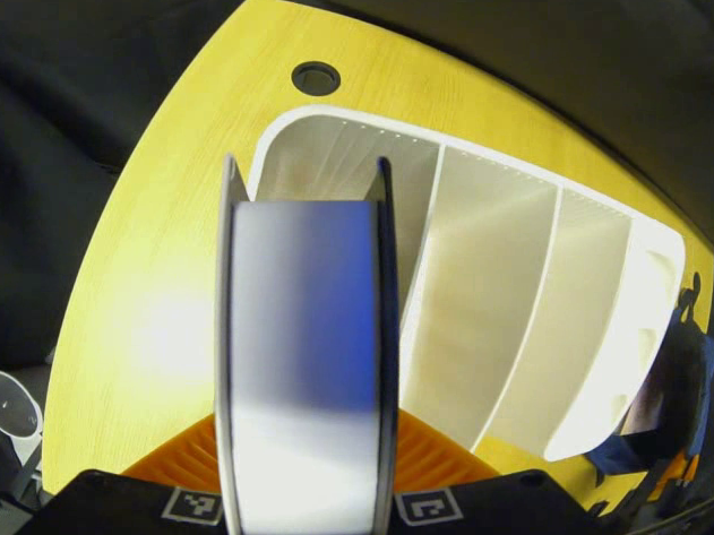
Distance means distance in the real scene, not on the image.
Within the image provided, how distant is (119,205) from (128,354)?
0.517ft

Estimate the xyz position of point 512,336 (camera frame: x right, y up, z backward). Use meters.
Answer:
(0.102, -0.051, -0.218)

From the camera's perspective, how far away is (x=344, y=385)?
0.257 ft

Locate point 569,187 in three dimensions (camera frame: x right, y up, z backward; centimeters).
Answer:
(13.5, 5.5, -19.5)

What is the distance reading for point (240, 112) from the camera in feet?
0.997

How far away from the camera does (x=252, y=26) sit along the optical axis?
12.00 inches

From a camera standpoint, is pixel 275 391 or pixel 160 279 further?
pixel 160 279

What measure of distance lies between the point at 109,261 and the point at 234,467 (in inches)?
11.19

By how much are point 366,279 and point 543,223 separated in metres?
0.174

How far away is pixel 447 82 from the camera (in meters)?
0.371

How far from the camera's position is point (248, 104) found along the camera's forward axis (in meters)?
0.306

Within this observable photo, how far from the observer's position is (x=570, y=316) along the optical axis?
27.3 centimetres

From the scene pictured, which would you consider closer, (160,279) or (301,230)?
(301,230)

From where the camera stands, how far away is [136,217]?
0.278 meters

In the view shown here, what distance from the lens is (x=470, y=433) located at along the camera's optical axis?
22.5 centimetres

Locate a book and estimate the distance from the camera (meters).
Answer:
(306, 382), 0.077 meters

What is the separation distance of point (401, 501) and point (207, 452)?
6.2 centimetres

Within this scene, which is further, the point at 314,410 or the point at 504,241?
the point at 504,241
